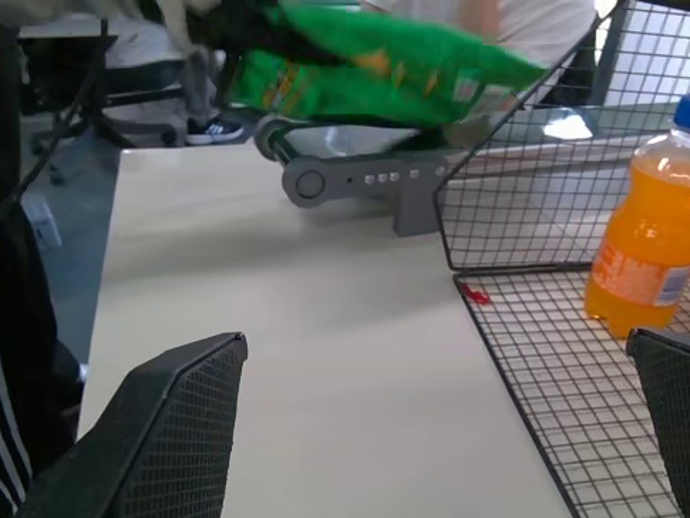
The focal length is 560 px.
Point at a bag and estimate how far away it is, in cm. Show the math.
Location: (411, 73)
Endpoints: (382, 124), (394, 18)
Apparent size = √((394 − 382)² + (124 − 18)²) = 107 px
True size ≈ 8.4 cm
Distance from the camera = focal length × true size ÷ apparent size = 560 × 8.4 ÷ 107 = 44.0 cm
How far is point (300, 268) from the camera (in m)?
0.440
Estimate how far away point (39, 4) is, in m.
0.377
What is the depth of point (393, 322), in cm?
39.2
